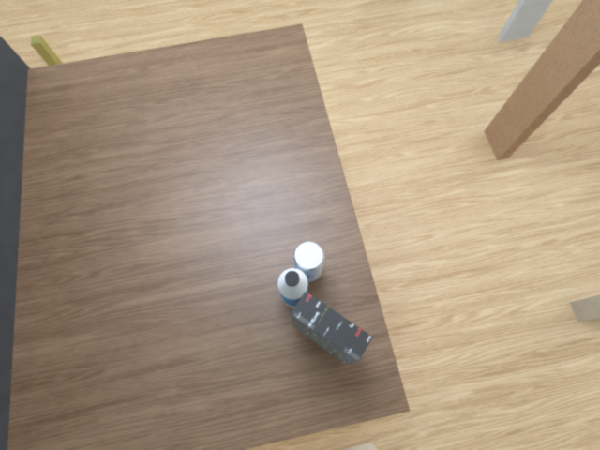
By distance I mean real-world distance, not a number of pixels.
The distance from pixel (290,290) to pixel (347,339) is 164 mm.
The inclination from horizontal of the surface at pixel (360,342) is 0 deg.
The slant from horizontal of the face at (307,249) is 0 deg.
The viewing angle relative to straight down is 21 deg.
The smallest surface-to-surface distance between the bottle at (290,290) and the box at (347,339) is 12 mm.
